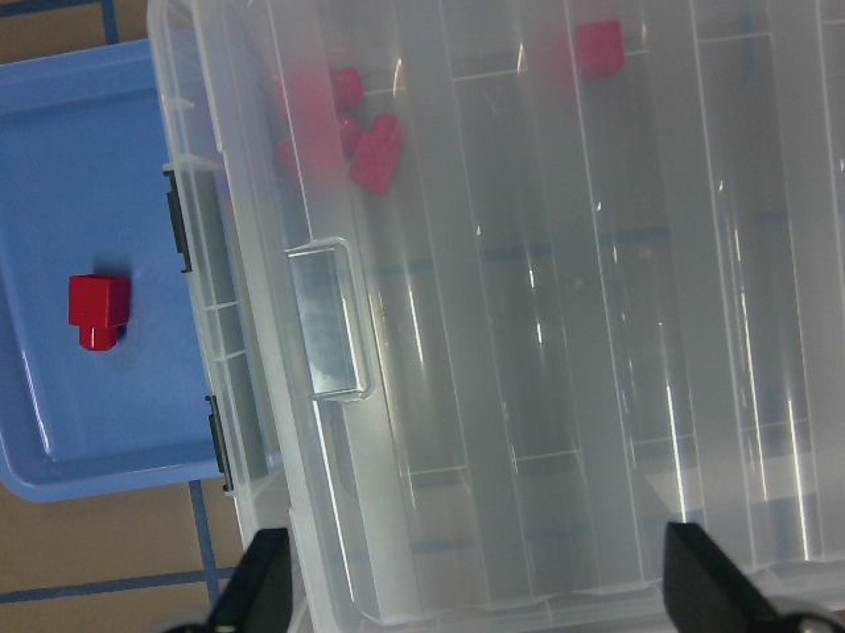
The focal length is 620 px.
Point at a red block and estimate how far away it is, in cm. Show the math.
Position in the image: (99, 310)
Edges: (99, 274), (99, 351)
Apparent size = 351 − 274 = 77 px
Real size ≈ 5.9 cm
Distance from the camera = focal length × real size ÷ apparent size = 620 × 5.9 ÷ 77 = 47.5 cm
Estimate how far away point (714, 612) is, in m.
0.114
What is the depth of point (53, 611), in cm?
51.8
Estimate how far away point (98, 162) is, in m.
0.473
